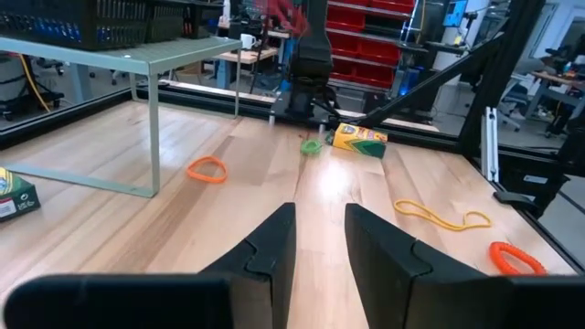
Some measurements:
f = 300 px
If we drive the gripper forward 0.1 meters, do the fingertips stop short of the point where they'd be even with the black basket at (82, 24)? (yes/no) yes
Which way must the box at (19, 197) move, left or right in the image, to line up with the gripper? right
From the wrist camera's view, toward which side should the black basket at (82, 24) be moved to get in line with the gripper? right
Hey, if I nudge the gripper 0.4 meters forward, are the fingertips going to end up past the box at (19, 197)? (yes/no) yes
On screen, is the box at (19, 197) positioned down or up compared with the black basket at (82, 24)? down
